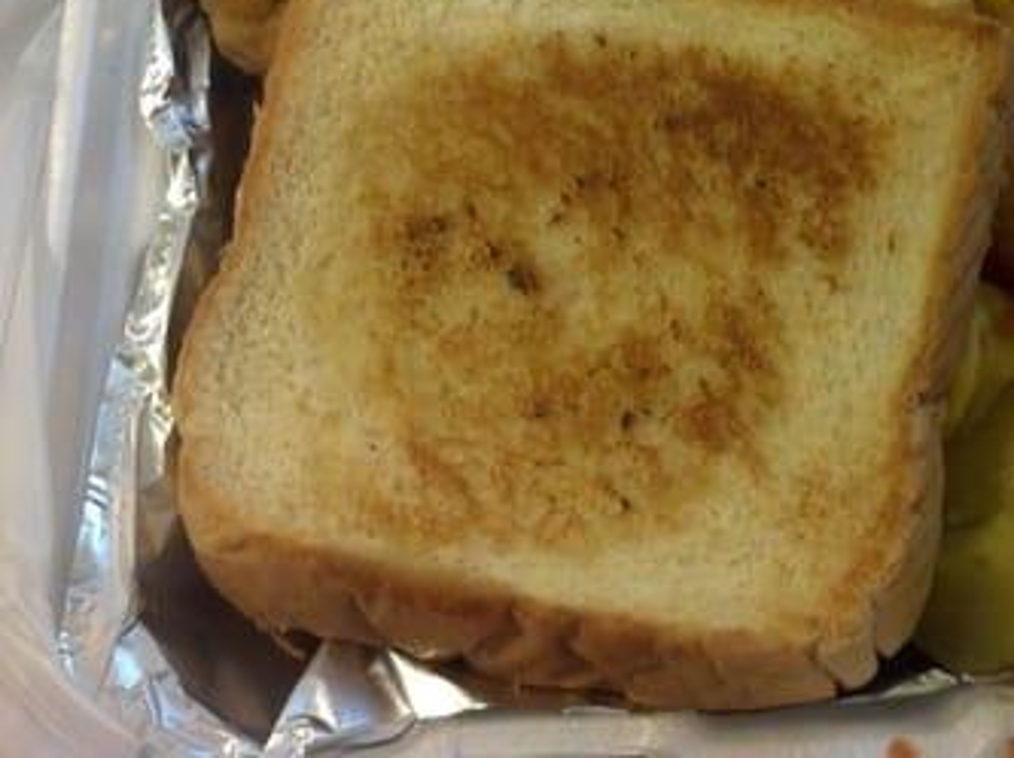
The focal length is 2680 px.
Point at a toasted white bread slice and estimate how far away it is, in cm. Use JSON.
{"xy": [592, 315], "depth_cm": 37.8}
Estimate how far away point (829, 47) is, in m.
0.396
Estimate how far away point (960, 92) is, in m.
0.389
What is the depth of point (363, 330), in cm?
37.9
